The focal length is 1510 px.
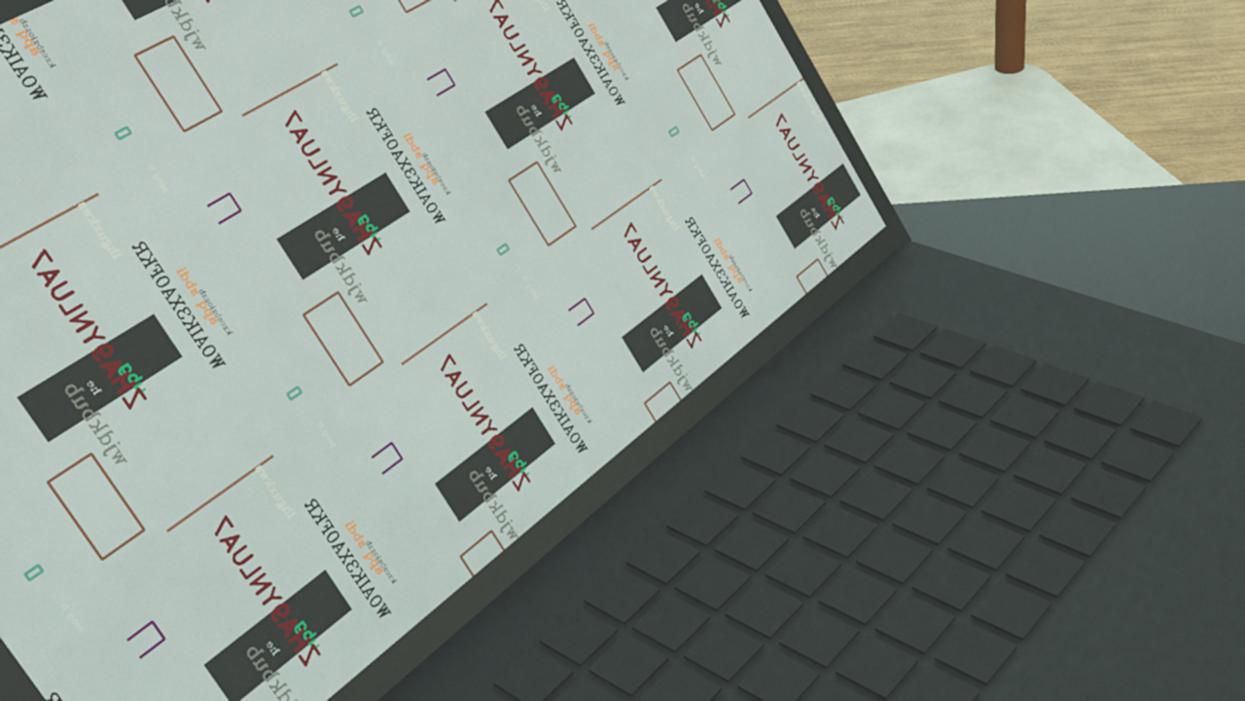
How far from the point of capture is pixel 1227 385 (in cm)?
48.3

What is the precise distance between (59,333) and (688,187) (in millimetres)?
217

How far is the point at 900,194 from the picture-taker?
50.61 inches

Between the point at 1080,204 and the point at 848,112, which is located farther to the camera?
the point at 848,112

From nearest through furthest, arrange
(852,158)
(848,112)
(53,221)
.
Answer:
(53,221) < (852,158) < (848,112)

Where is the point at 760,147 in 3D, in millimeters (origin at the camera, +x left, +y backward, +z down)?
(-49, -540, -73)

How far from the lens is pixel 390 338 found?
44.4cm

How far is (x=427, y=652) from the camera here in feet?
1.43

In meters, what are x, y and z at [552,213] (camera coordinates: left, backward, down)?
(0.022, -0.484, -0.044)

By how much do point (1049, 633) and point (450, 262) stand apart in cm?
20.4

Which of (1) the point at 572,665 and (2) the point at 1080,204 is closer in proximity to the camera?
(1) the point at 572,665

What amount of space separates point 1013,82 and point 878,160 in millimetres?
182

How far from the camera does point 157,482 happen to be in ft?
1.31

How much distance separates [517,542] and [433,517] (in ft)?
0.10

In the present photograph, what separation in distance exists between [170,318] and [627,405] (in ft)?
0.49

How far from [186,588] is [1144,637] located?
0.839 ft

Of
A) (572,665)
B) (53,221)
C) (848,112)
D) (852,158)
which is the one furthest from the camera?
(848,112)

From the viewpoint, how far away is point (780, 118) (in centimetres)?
54.8

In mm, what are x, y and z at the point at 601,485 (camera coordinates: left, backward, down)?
(7, -478, 43)

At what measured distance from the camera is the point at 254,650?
15.98 inches

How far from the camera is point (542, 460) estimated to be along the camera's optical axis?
0.47 meters

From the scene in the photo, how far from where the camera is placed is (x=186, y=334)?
410 millimetres
